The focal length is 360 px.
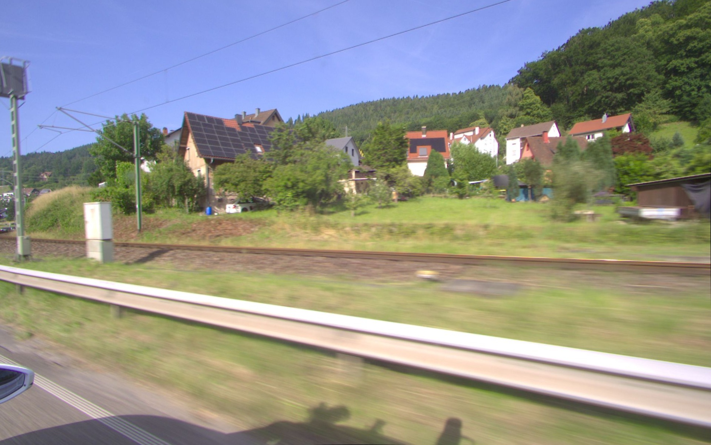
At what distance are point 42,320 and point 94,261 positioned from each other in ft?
15.0

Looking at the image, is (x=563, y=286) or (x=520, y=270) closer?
(x=563, y=286)

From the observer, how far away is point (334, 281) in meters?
6.71

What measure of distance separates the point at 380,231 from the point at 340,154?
40.5 feet

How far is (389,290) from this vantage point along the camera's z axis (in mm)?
5528

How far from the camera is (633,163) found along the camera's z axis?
29007 mm

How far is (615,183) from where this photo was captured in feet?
96.0

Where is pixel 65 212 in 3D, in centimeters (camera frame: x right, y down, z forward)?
(-3663, -199, 4583)

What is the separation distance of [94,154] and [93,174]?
110ft

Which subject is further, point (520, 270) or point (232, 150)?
point (232, 150)

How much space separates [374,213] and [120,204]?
2498 centimetres

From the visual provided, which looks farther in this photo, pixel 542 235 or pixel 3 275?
pixel 542 235

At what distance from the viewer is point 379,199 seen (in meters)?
29.3

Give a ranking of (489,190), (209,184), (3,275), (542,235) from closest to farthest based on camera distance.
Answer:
(3,275) → (542,235) → (489,190) → (209,184)

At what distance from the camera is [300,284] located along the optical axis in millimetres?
6374

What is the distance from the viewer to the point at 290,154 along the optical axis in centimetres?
2933

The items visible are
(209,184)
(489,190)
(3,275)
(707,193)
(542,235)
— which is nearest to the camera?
(3,275)

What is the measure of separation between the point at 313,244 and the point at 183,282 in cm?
897

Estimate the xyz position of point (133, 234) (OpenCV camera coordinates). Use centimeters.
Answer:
(-1496, 32, 2442)

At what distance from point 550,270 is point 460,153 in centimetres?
6339

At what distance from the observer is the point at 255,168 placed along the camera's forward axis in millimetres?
30138

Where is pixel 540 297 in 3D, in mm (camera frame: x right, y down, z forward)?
(2594, 917, 5122)

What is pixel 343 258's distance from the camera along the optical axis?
9395 mm
